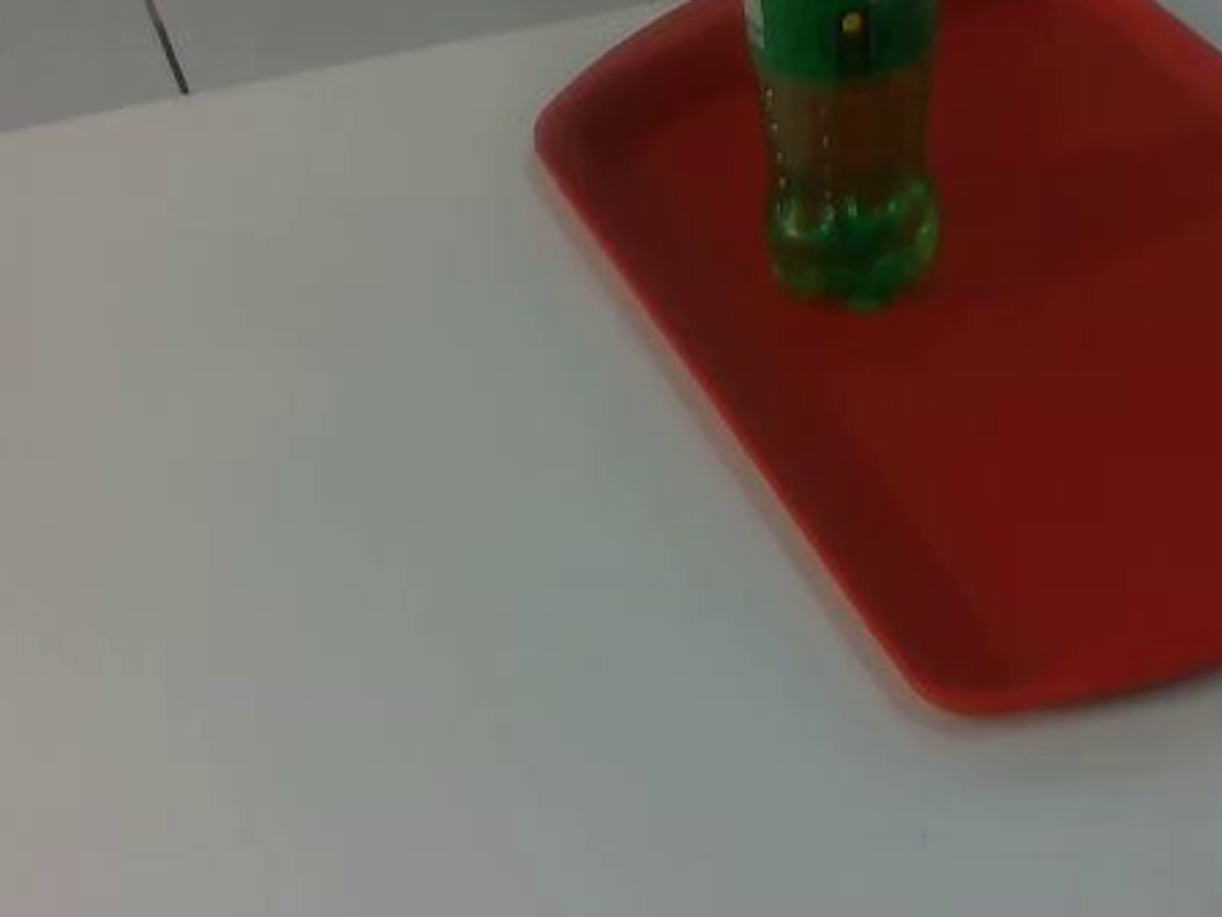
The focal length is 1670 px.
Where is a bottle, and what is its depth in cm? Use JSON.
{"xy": [841, 4], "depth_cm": 49.2}
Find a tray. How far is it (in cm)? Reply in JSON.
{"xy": [1198, 397], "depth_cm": 55.4}
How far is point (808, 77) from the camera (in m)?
0.51
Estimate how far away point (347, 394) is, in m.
0.58
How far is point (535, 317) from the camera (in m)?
0.60
